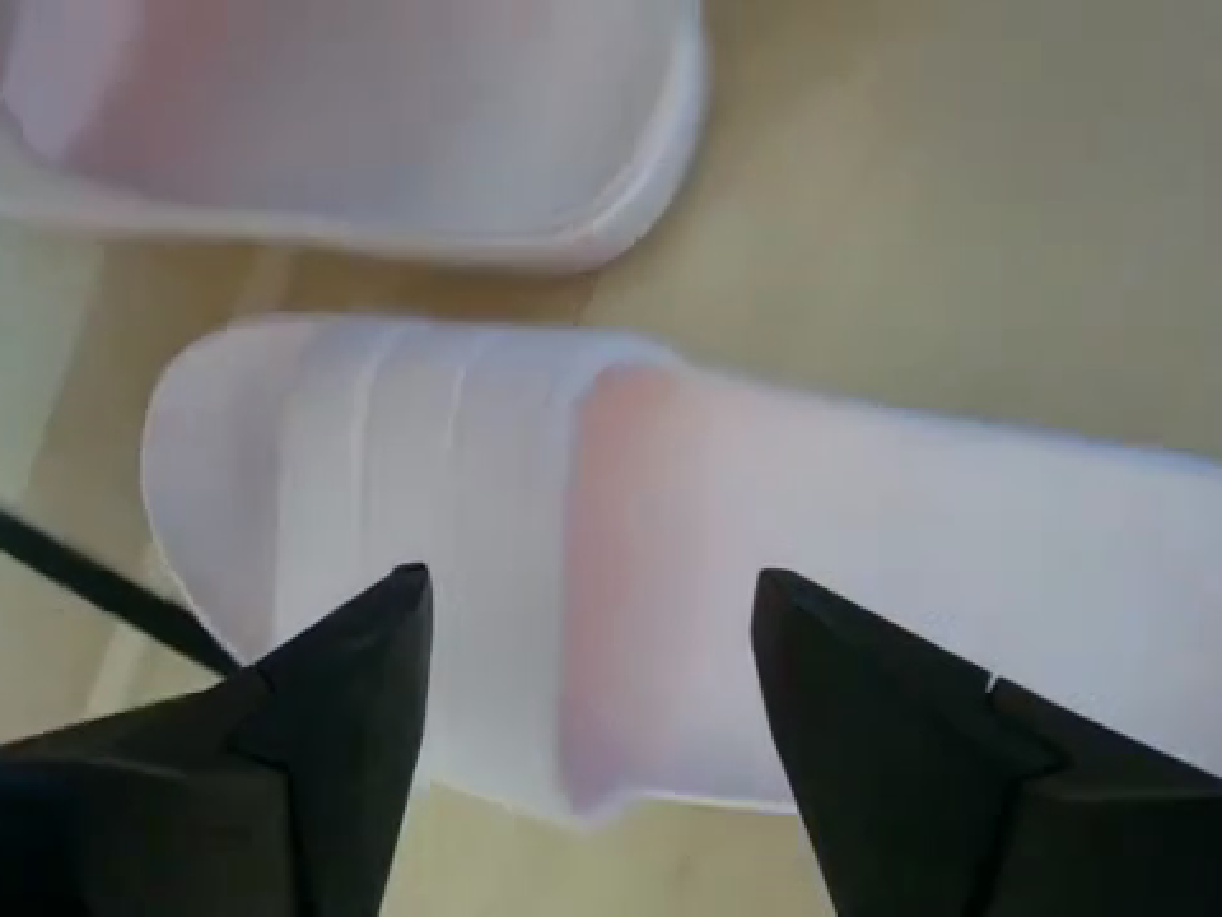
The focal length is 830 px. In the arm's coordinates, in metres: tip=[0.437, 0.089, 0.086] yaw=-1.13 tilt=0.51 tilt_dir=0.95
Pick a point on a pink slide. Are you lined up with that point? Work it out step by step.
Pink slide: at (1057, 569)
Spot straight below the gripper: (652, 584)
Gap right in the picture: about 0.077 m
Gap up in the picture: about 0.004 m
Picture right, in the arm's axes = (cos(yaw), sin(yaw)) = (cos(-1.13), sin(-1.13)) = (0.427, -0.904)
Picture up, in the arm's axes = (-sin(yaw), cos(yaw)) = (0.904, 0.427)
Move = gap right * picture right + gap up * picture up = 0.077 * (0.427, -0.904) + 0.004 * (0.904, 0.427) = (0.036, -0.068) m
Target = tip + move = (0.437, 0.089) + (0.036, -0.068) = (0.473, 0.021) m
Distance to move = sqrt(0.036^2 + (-0.068)^2) = 0.077 m
Lined up (within 0.02 m)? 0.077 >= 0.02, so no
